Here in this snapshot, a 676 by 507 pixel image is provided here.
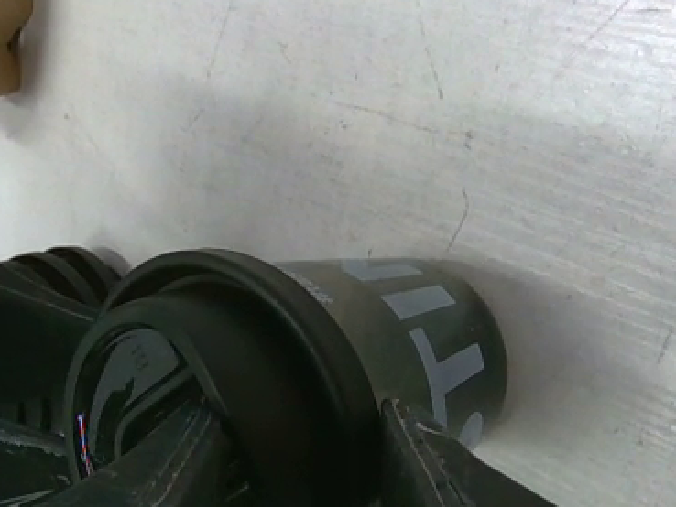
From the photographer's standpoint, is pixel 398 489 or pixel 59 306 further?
pixel 59 306

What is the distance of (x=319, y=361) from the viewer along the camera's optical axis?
13.9 cm

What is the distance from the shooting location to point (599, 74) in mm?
189

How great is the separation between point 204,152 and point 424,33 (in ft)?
0.384

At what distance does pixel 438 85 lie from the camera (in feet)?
0.730

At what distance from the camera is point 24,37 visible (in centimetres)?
39.9

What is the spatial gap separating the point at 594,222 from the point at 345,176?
0.293 feet

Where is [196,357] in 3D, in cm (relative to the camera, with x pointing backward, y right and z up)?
(-13.6, -2.7, -2.0)

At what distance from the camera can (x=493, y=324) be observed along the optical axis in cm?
21.6

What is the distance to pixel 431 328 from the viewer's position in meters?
0.189

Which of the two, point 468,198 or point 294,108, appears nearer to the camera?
point 468,198

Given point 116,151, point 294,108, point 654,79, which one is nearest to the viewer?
point 654,79

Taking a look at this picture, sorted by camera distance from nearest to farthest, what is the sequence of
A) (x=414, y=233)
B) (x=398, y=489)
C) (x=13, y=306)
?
(x=398, y=489) < (x=13, y=306) < (x=414, y=233)

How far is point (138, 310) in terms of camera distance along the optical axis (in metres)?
0.152

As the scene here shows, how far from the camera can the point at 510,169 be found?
0.687 feet

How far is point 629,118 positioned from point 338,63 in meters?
0.101

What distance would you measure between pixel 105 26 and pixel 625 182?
10.09 inches

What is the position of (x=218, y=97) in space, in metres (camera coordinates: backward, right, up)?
(-0.293, -0.048, 0.062)

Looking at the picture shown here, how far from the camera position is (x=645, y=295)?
0.187m

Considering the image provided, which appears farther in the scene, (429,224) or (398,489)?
(429,224)

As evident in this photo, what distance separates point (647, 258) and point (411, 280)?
0.199 ft

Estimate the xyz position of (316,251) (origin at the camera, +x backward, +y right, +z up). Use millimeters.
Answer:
(-266, -8, 0)

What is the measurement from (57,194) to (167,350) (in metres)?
0.281
